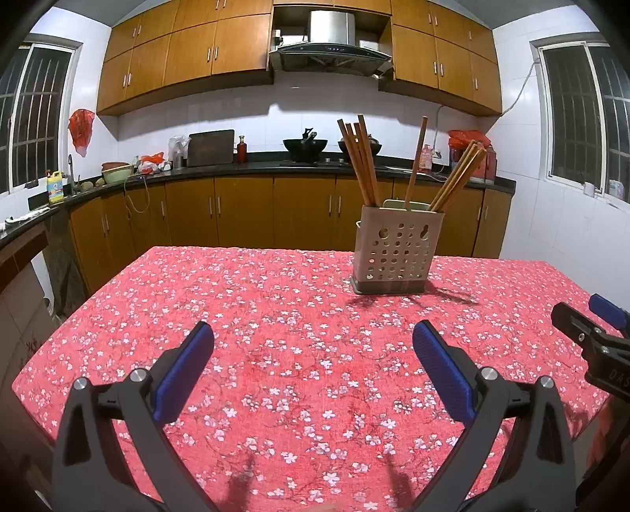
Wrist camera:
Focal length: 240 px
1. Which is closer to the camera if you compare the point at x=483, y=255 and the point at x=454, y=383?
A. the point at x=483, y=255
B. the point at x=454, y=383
B. the point at x=454, y=383
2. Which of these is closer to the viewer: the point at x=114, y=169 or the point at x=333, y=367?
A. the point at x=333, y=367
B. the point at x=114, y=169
A. the point at x=333, y=367
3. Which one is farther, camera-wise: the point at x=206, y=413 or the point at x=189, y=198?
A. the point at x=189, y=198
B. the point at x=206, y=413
A. the point at x=189, y=198
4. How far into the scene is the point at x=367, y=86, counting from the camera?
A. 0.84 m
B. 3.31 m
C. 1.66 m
C. 1.66 m
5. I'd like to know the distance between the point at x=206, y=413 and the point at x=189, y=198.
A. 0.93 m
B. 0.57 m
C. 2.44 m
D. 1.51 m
D. 1.51 m
